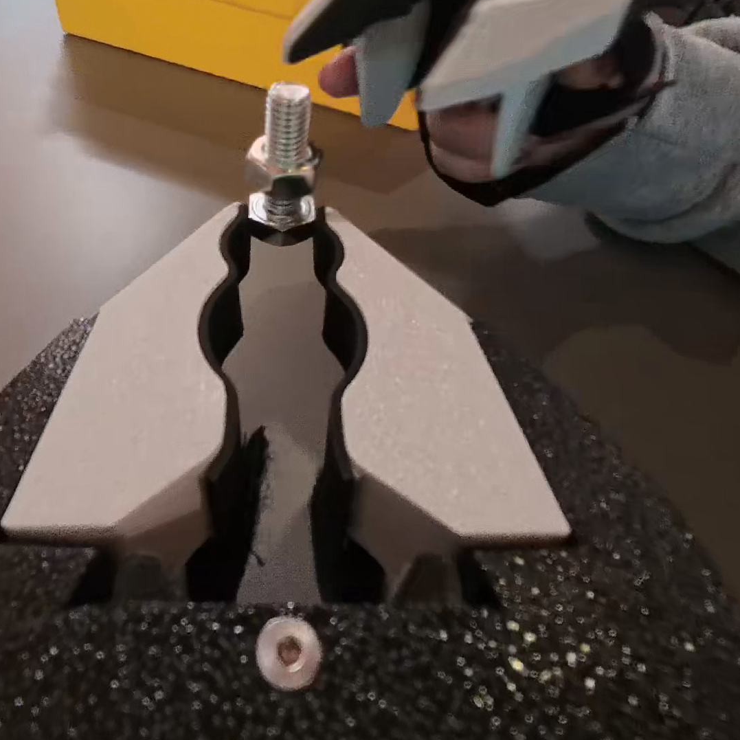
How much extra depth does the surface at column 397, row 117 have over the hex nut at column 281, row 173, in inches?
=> 8.7
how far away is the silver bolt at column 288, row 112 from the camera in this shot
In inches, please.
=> 4.2
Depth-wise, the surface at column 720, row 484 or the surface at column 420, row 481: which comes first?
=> surface at column 420, row 481
